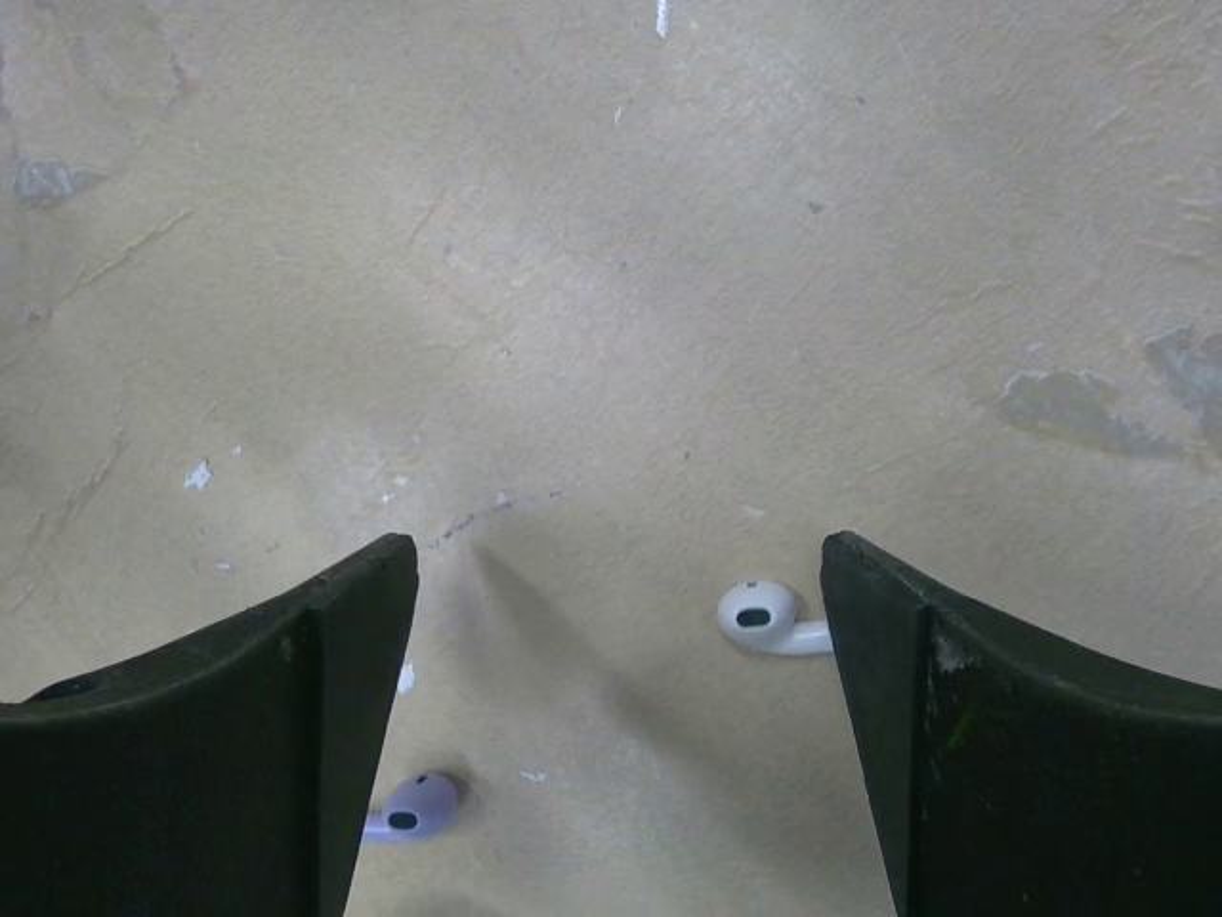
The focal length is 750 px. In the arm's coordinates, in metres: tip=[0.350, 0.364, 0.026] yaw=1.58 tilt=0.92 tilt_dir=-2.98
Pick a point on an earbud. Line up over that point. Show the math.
Earbud: pixel (757, 612)
Spot straight below the gripper: (629, 543)
Error right in the image ≈ 0.027 m
Error up in the image ≈ -0.013 m
Image right, in the arm's axes = (cos(yaw), sin(yaw)) = (cos(1.58), sin(1.58)) = (-0.009, 1.000)
Image up, in the arm's axes = (-sin(yaw), cos(yaw)) = (-1.000, -0.009)
Move = error right * image right + error up * image up = 0.027 * (-0.009, 1.000) + (-0.013) * (-1.000, -0.009) = (0.013, 0.027) m
New position = tip + move = (0.350, 0.364) + (0.013, 0.027) = (0.363, 0.391) m
Distance to move = sqrt(0.013^2 + 0.027^2) = 0.030 m
Lined up before moving (within 0.02 m)? 0.030 >= 0.02, so no
